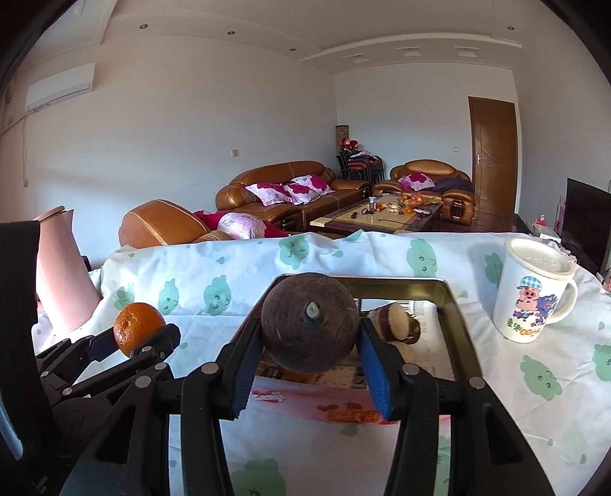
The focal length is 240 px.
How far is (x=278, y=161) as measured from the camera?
323.9 centimetres

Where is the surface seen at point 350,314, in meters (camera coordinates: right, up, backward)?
(0.020, -0.024, -0.107)

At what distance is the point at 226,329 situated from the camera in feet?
0.876

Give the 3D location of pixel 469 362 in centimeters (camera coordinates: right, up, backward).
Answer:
(12.9, -8.0, -14.3)

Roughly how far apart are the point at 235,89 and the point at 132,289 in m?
3.126

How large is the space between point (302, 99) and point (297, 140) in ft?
2.679

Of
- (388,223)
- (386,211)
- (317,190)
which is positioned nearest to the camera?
(388,223)

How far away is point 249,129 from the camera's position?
271.7 centimetres

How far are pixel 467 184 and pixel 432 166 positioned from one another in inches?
27.13

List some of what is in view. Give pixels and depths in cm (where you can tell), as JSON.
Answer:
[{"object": "dark purple round fruit", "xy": [311, 328], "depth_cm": 9.8}, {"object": "pig cartoon", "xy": [534, 291]}]

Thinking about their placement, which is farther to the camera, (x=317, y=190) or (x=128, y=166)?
(x=317, y=190)

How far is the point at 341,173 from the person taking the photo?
13.748ft

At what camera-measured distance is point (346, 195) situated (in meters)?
3.052

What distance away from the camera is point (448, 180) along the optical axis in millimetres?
2936

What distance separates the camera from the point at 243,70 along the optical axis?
2296mm

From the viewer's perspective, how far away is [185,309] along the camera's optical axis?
310 mm

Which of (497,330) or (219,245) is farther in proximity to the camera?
(219,245)

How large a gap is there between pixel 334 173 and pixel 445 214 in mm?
2016
